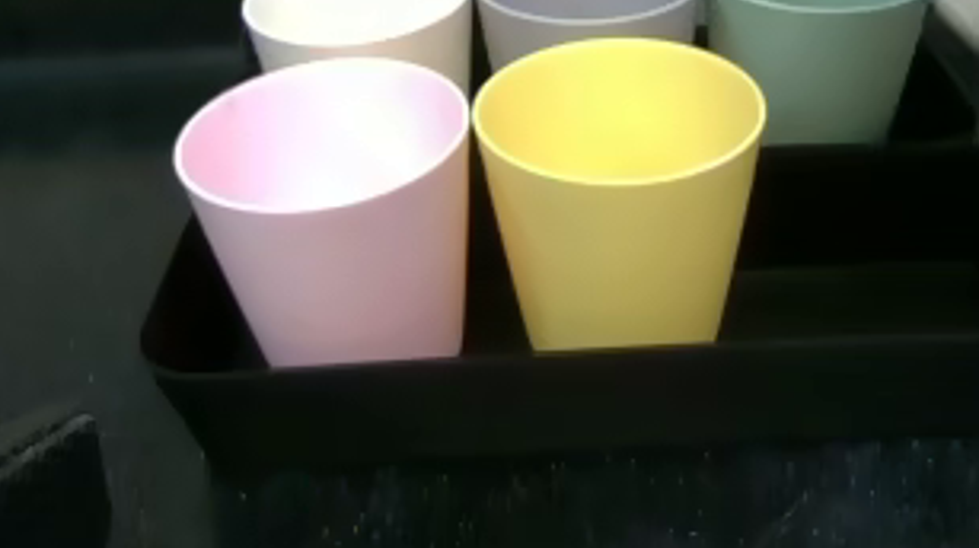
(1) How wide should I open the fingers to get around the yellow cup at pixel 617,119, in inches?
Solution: roughly 2.5 in
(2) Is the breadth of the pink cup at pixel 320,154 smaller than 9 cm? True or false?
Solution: True
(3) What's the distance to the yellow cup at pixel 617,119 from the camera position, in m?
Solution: Maybe 0.316 m.
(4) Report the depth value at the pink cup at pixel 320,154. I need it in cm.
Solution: 31.2 cm or so.
